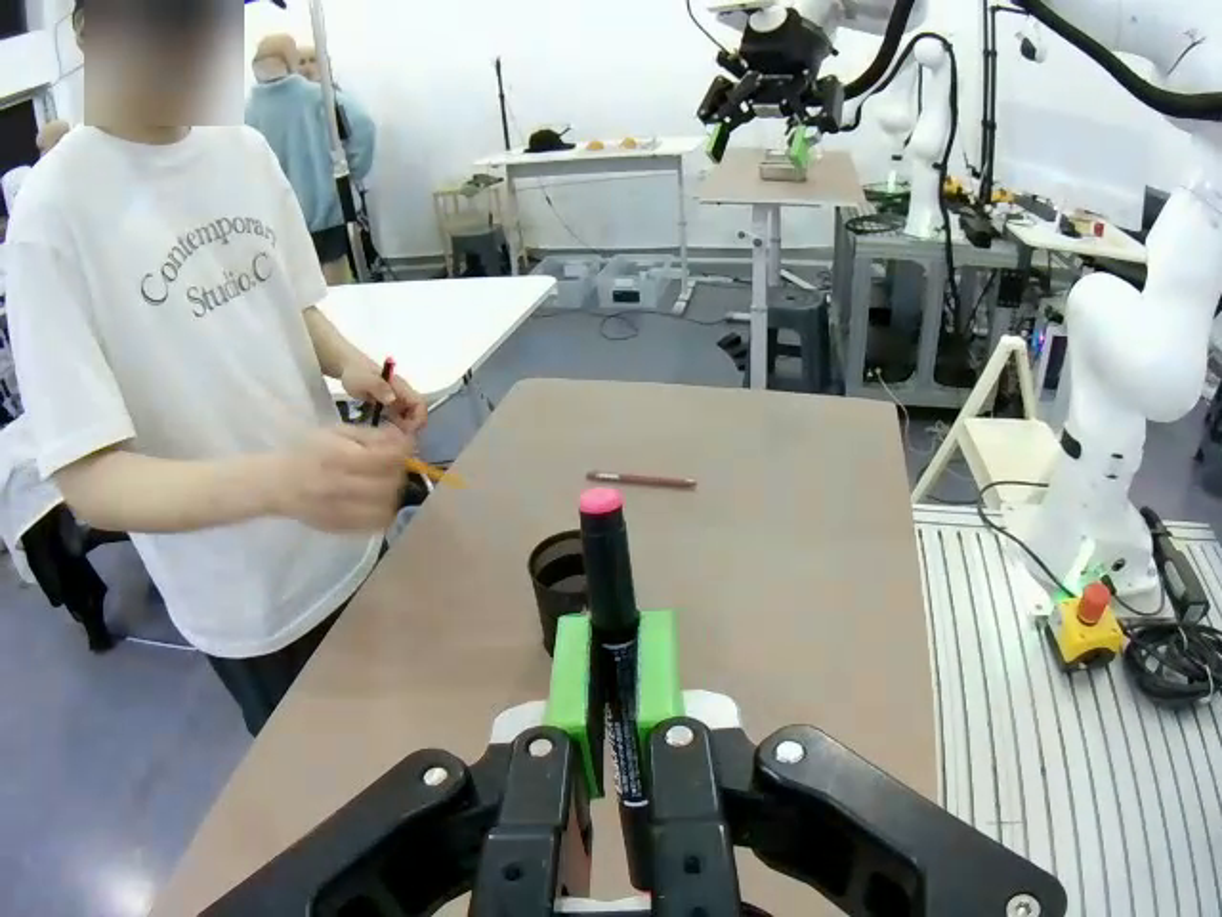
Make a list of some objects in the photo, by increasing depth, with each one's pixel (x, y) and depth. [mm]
1. white table: [1110, 789]; 561 mm
2. black pen holder cup: [556, 566]; 646 mm
3. white table: [438, 335]; 1335 mm
4. white table: [1035, 234]; 2057 mm
5. white table: [833, 180]; 2469 mm
6. black stool: [802, 312]; 2584 mm
7. white table: [665, 155]; 3284 mm
8. black cap: [545, 140]; 3567 mm
9. clear plastic storage bin: [625, 281]; 3794 mm
10. clear plastic storage bin: [575, 276]; 3959 mm

